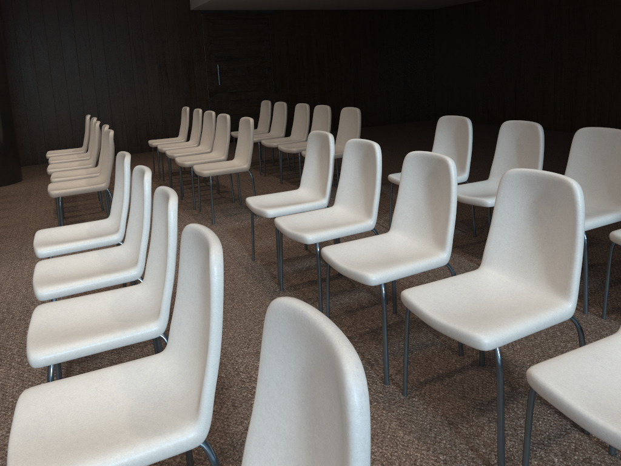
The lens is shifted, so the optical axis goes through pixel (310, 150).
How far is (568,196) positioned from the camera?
1.87 metres

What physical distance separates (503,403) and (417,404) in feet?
1.66

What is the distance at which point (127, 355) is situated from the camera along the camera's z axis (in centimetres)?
257

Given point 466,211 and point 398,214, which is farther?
point 466,211

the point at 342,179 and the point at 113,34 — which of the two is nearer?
the point at 342,179

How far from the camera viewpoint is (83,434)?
1.32 meters

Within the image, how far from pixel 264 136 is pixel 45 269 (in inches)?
185

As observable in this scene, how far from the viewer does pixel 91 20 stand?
28.9ft

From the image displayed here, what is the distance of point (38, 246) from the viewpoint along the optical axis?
282 cm

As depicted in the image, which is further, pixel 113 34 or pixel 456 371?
pixel 113 34

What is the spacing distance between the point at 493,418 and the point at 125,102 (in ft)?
27.6

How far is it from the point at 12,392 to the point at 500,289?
211 centimetres

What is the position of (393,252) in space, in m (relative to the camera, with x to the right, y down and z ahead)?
(0.39, 0.48, 2.50)

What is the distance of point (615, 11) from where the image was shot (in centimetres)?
811

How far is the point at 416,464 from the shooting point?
1776 millimetres

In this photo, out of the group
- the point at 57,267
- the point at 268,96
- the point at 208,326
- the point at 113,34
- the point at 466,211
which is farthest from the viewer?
the point at 268,96

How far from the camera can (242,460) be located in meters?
1.12

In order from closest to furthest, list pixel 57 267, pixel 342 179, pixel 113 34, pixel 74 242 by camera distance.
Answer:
pixel 57 267, pixel 74 242, pixel 342 179, pixel 113 34

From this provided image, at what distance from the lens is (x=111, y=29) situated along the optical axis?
29.4 feet

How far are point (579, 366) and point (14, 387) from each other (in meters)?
2.29

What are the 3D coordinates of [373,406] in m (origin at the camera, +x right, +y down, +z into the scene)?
(0.25, 1.00, 2.09)

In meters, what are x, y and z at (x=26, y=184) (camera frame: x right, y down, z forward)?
(-3.76, 0.45, 7.05)

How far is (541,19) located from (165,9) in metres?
6.59
